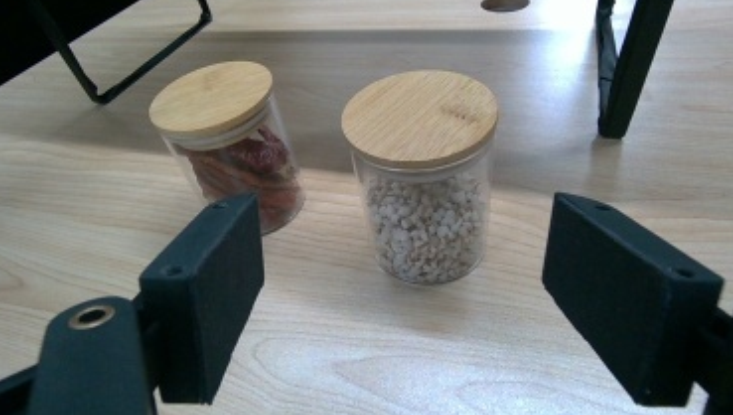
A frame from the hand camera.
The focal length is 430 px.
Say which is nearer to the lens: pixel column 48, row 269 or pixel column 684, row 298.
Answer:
Pixel column 684, row 298
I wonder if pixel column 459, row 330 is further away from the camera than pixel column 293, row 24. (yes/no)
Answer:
No
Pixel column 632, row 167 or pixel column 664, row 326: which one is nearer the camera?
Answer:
Pixel column 664, row 326
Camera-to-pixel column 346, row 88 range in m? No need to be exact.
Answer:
0.38 metres
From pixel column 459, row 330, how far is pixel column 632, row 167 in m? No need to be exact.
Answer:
0.15 metres
